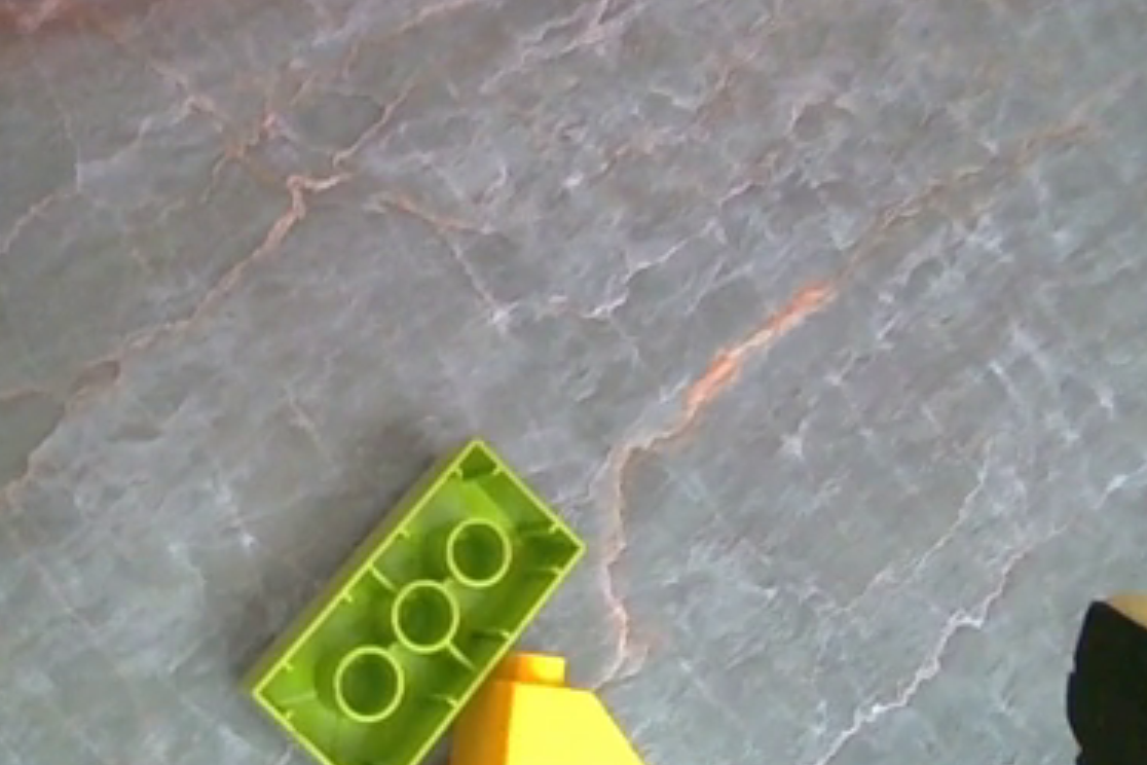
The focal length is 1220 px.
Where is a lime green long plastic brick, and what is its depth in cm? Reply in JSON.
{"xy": [380, 667], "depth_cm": 22.6}
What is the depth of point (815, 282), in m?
0.30
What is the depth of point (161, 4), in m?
0.27
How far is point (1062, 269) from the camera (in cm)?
33.3
